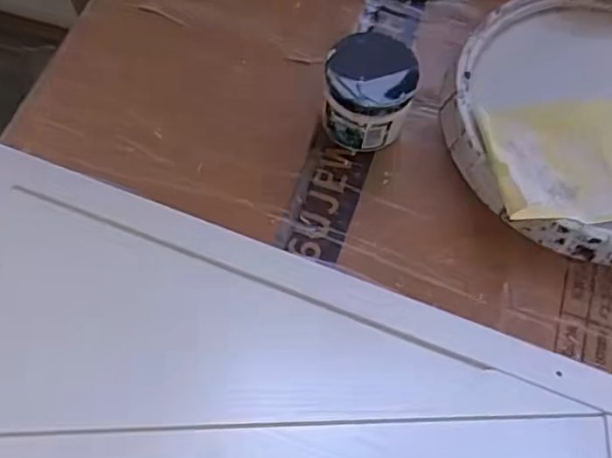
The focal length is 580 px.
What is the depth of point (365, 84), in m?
0.517
